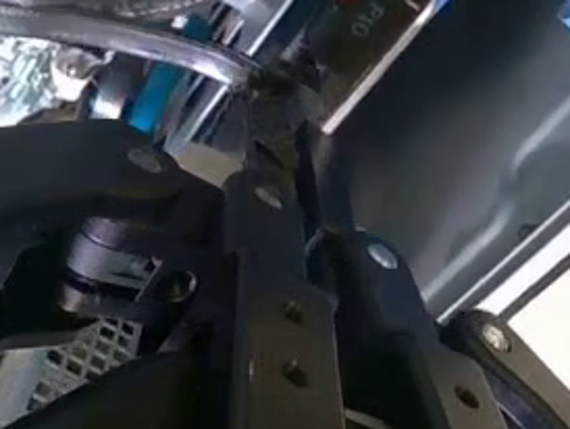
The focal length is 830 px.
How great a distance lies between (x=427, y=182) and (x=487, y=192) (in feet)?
0.09

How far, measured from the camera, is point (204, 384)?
0.278 feet

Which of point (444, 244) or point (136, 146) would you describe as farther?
point (444, 244)

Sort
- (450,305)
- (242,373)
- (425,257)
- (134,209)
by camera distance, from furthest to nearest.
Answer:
(425,257) > (450,305) > (134,209) > (242,373)

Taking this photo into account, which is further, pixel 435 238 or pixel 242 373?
pixel 435 238

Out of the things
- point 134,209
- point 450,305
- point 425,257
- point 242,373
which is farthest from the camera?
point 425,257

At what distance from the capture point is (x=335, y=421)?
0.08 meters

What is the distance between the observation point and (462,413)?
0.09 meters

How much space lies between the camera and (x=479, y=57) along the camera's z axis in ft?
0.79

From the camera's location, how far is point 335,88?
0.17 m

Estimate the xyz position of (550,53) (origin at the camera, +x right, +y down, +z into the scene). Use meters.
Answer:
(0.067, -0.041, 0.211)

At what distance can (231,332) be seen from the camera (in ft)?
0.28

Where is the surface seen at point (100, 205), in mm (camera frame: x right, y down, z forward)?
(-22, -1, 99)

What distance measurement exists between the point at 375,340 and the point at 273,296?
0.060ft

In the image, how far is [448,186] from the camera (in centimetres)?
21.7

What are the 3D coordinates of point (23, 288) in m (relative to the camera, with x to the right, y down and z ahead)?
(-0.032, 0.009, 0.100)

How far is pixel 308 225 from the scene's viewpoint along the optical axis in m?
0.13

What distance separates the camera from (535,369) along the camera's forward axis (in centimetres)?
11.1

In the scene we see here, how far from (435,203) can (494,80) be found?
0.129 ft

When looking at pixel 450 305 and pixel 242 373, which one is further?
pixel 450 305

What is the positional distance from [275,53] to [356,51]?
1.8 centimetres

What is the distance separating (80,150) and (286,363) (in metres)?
0.04

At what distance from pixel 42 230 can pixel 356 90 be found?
0.291ft
